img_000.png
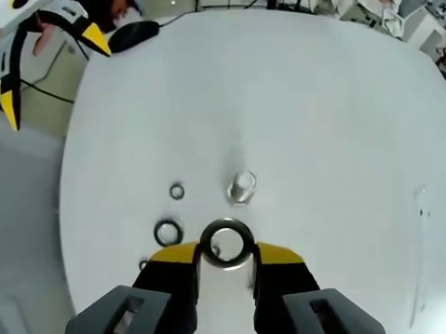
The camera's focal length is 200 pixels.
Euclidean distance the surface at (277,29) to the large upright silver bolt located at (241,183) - 336 millimeters
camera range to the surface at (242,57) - 285 millimeters
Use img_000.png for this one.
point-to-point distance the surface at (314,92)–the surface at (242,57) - 129 millimeters
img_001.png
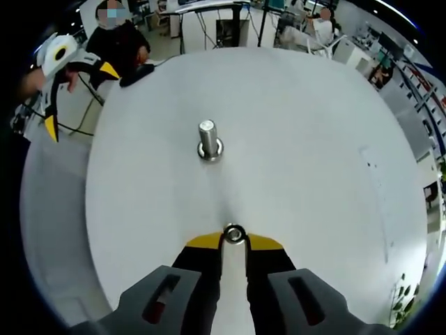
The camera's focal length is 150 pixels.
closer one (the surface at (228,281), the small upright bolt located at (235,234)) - the small upright bolt located at (235,234)
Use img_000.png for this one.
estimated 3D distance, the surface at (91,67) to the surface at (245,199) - 372 millimeters
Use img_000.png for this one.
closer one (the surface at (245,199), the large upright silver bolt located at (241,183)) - the large upright silver bolt located at (241,183)
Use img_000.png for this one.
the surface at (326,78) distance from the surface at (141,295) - 358 millimeters
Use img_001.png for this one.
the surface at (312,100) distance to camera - 276 millimeters
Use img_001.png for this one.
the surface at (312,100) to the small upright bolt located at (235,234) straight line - 332 millimeters
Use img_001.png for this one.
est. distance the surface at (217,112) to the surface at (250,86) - 105 millimeters
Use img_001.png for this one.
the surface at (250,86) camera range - 279 millimeters
